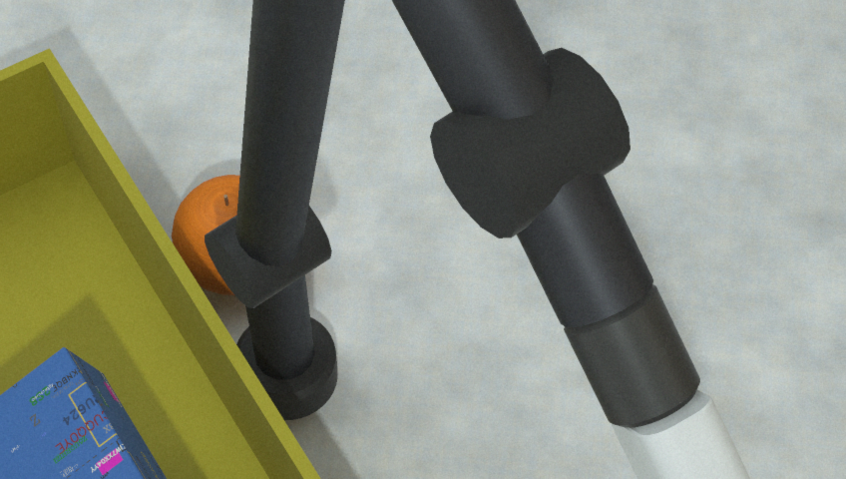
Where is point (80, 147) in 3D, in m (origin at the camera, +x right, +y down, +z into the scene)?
(-0.240, -0.065, 1.162)

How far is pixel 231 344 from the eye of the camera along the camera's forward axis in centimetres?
100.9

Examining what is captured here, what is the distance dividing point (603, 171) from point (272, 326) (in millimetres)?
439

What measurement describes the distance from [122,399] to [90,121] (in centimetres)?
18.9

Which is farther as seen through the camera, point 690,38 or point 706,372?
point 690,38

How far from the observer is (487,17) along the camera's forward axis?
0.595 metres

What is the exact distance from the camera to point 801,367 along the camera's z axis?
3.724ft

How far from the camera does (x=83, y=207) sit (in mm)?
1203

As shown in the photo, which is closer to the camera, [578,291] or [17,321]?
[578,291]

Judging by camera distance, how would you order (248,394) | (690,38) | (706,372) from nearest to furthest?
(248,394)
(706,372)
(690,38)

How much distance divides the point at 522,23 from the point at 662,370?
14.3 cm

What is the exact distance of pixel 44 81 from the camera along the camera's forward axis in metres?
1.142

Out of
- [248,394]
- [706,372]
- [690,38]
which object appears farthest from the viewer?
[690,38]

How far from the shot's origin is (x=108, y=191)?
1138 millimetres

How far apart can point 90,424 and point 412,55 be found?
0.452 meters

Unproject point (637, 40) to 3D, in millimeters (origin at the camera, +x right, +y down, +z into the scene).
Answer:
(167, -155, 1288)

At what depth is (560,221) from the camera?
0.620 meters

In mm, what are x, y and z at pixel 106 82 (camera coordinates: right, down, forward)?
(-242, -120, 1267)

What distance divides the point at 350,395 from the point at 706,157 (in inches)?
12.82

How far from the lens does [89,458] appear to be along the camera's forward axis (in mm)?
942

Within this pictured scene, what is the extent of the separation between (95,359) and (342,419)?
17.6 centimetres

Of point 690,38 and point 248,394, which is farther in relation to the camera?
point 690,38

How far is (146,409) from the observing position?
3.661 feet
